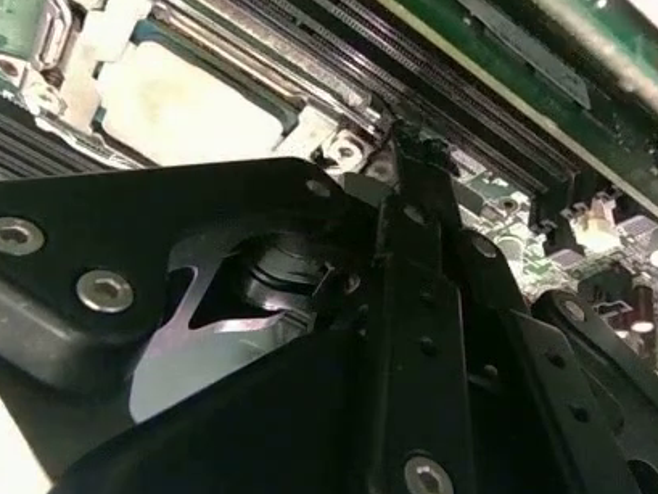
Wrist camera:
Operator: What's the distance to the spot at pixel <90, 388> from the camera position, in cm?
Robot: Looks like 7.3 cm.
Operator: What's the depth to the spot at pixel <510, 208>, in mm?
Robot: It's about 167 mm away.
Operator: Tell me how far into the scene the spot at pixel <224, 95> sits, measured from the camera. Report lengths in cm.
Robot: 14.9 cm or so.
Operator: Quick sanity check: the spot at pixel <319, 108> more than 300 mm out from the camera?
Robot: no
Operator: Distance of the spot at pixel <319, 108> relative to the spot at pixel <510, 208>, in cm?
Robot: Roughly 5.9 cm in a straight line.
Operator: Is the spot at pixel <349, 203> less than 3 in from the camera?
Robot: no
